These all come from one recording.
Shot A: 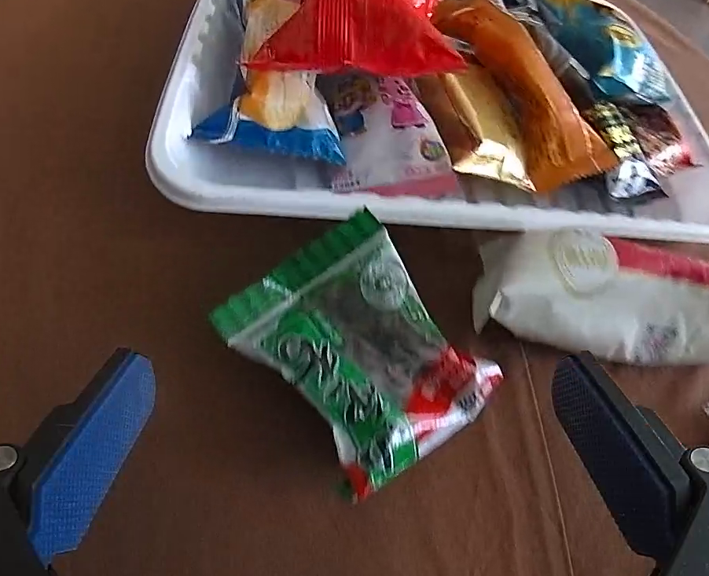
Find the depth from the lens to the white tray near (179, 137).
160 mm
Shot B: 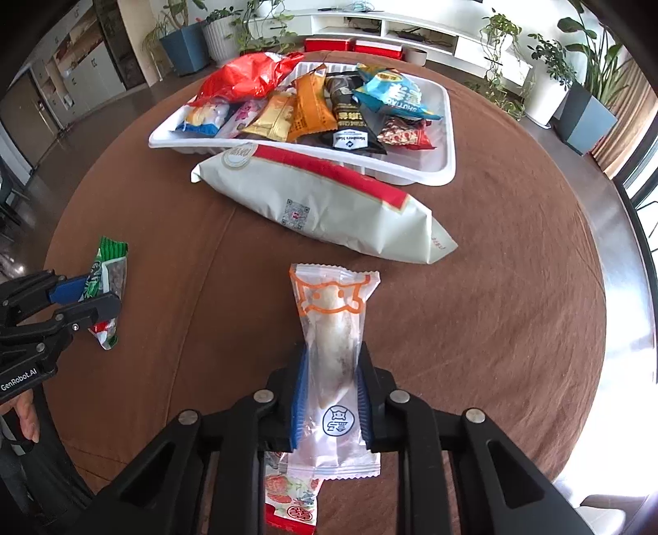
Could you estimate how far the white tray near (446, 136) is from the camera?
157 mm
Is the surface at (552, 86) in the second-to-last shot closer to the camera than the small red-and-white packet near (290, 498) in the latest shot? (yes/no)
No
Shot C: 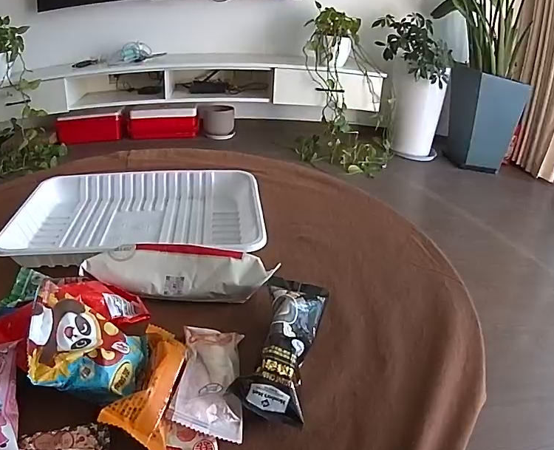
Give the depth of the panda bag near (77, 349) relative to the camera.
202 mm
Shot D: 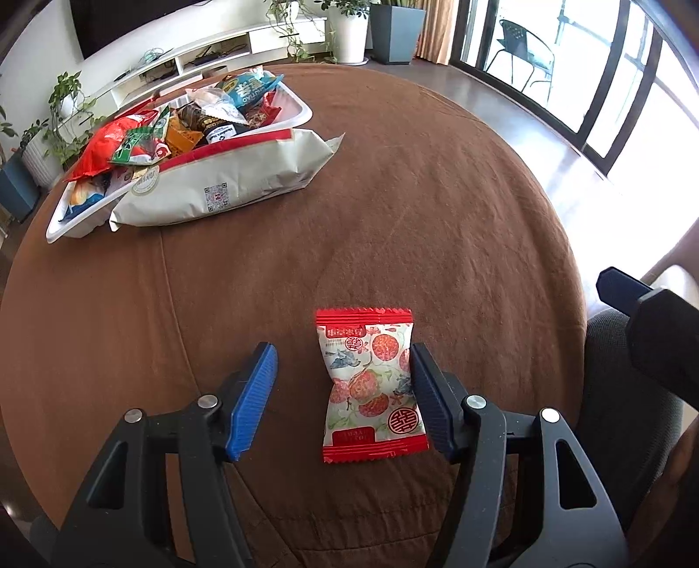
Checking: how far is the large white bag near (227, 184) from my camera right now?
145 mm
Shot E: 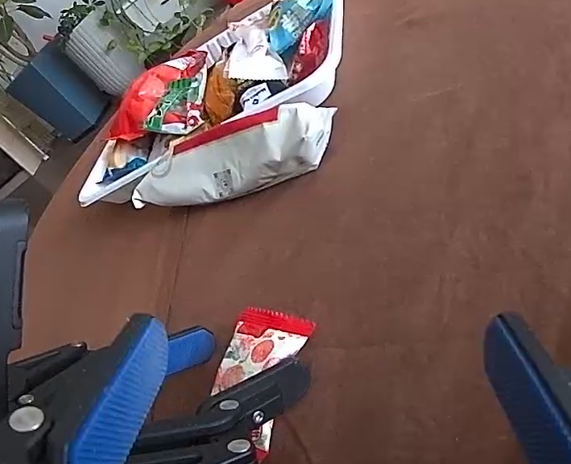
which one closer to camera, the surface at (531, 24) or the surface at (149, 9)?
The surface at (531, 24)
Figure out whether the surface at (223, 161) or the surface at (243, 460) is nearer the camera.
The surface at (243, 460)
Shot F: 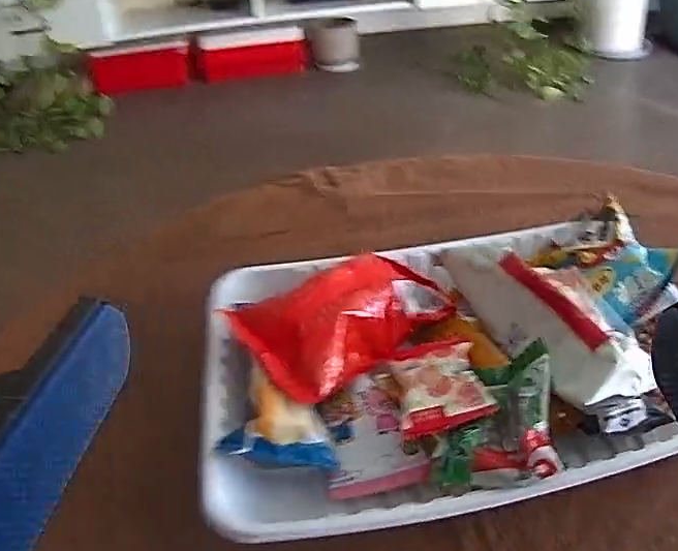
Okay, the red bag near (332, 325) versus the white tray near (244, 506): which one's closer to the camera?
The white tray
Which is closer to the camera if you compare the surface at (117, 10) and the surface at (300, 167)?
The surface at (300, 167)
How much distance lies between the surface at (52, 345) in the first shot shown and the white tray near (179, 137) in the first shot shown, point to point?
89 mm
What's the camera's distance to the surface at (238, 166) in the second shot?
134 mm
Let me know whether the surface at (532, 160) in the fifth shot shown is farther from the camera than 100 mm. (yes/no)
Yes
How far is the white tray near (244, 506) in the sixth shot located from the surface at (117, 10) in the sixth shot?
2011 mm
